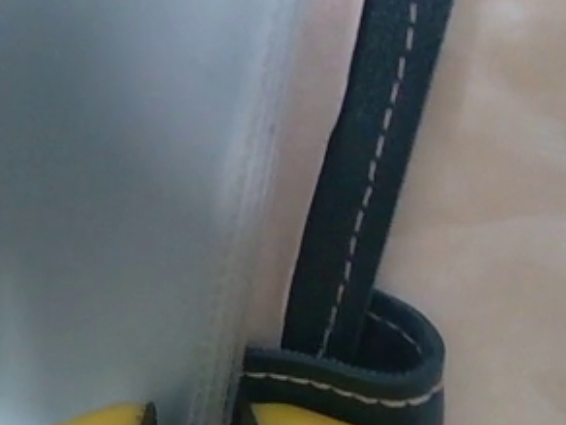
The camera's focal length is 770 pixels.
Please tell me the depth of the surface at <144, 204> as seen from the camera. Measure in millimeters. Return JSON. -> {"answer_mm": 86}
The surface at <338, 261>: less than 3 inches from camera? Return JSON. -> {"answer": false}
